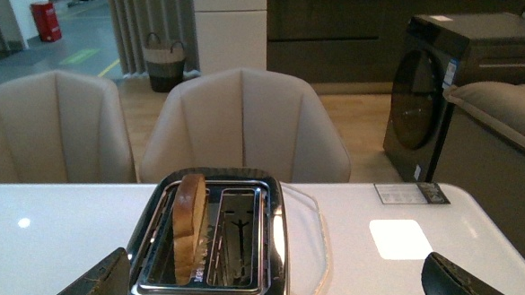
distance, fingertips to the bread - 24.2 cm
